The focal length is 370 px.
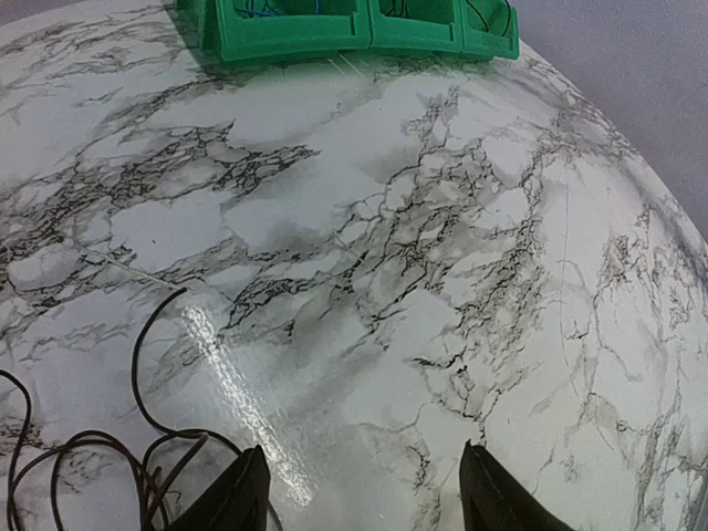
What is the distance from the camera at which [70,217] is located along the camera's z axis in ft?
0.477

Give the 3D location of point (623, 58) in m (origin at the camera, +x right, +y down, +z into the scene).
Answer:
(0.448, -0.367, 0.456)

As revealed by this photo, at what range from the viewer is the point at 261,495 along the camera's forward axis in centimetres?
8.6

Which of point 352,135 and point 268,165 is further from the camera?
point 352,135

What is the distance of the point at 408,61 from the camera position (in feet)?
1.067

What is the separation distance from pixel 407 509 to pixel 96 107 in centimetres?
28.2

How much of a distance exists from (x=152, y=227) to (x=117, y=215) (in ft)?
0.068

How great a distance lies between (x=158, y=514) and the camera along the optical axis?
0.103 metres

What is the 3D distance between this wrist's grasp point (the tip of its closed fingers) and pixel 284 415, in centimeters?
5.6

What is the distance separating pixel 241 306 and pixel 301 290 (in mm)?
29

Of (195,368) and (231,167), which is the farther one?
(231,167)

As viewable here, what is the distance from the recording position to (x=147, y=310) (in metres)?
0.140

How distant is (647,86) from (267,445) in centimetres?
71.2

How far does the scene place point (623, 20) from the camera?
0.426m

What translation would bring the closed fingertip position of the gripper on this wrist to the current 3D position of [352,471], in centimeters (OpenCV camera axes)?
(-0.4, 2.6, 4.2)

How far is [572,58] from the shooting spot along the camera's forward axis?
0.526 m

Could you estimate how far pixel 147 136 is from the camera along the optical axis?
18.4 centimetres

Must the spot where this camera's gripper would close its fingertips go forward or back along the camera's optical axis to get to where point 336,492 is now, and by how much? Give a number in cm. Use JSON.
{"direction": "forward", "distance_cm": 3.6}

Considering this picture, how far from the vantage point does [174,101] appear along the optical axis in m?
0.204

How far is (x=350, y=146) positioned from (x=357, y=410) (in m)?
0.159

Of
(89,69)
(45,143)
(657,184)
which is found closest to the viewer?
(45,143)

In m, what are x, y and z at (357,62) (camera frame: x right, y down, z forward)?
(-0.003, -0.184, 0.292)

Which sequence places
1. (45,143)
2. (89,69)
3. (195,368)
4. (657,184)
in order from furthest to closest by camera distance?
(657,184) > (89,69) > (45,143) > (195,368)

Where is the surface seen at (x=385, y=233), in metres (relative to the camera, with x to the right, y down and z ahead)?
(0.013, -0.021, 0.201)

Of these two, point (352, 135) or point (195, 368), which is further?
point (352, 135)

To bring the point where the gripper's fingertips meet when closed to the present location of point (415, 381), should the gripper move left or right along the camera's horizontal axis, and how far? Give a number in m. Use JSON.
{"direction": "right", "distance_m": 0.024}

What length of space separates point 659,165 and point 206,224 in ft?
2.205
